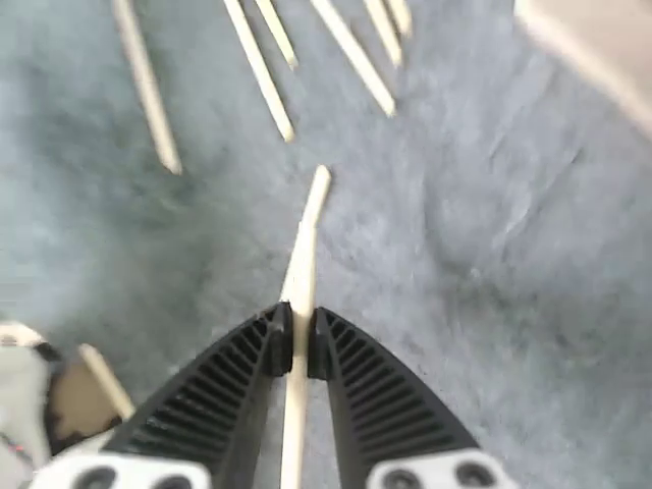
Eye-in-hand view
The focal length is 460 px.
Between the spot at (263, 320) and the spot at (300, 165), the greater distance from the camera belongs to the spot at (300, 165).
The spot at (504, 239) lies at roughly 20 centimeters from the camera.
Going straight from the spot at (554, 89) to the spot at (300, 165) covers 12 centimeters.
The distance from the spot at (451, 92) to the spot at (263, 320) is 14 centimeters.
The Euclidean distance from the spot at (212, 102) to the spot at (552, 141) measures 15 centimeters.
